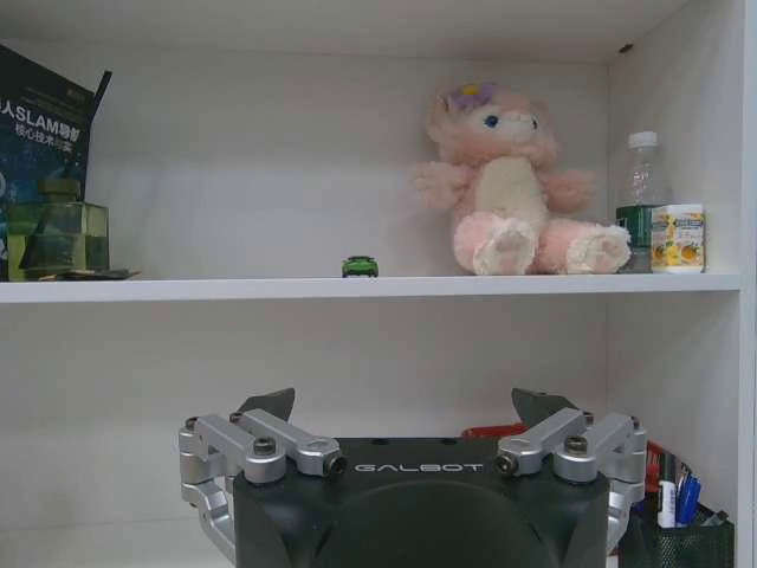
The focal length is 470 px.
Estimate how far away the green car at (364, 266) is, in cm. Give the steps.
True size ≈ 3.9 cm
Endpoints: (342, 266), (377, 266)
Size in the image = 377 - 342 = 35 px
Distance from the camera = focal length * true size / size in the image = 470 * 3.9 / 35 = 52.4 cm
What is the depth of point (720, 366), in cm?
51.5
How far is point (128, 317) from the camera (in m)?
0.653
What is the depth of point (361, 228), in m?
0.683
